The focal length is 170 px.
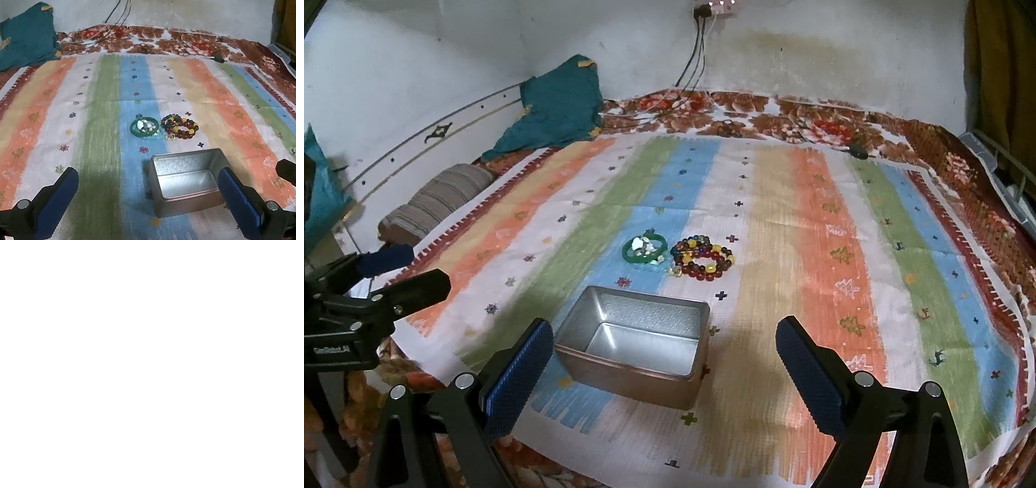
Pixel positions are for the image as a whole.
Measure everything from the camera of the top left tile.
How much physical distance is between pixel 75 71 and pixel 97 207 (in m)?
0.566

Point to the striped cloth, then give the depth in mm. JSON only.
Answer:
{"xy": [100, 110], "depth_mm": 475}

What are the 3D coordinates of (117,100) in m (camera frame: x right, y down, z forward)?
(-0.095, -0.061, 0.524)

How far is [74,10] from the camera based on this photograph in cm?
88.6

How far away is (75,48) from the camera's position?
84.1 centimetres

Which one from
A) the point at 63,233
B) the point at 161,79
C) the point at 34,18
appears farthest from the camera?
the point at 34,18

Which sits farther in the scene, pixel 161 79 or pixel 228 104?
pixel 161 79

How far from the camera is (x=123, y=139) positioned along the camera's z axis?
0.406m

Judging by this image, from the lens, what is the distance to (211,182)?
0.326 m

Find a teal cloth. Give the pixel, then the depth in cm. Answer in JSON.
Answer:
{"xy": [27, 40], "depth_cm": 71.3}

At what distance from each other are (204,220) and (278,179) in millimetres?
248

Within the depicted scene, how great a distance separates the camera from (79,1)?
2.796 feet

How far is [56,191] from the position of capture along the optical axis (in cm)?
7.9

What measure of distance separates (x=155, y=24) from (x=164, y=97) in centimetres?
72.8

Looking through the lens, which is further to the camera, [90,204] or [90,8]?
[90,8]

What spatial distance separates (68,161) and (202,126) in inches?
14.09

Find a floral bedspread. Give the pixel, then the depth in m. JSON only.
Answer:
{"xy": [173, 40], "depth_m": 0.972}

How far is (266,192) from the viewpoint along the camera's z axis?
304 mm

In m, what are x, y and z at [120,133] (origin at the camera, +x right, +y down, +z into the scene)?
(-0.067, 0.034, 0.418)

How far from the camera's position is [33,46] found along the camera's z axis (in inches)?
27.95
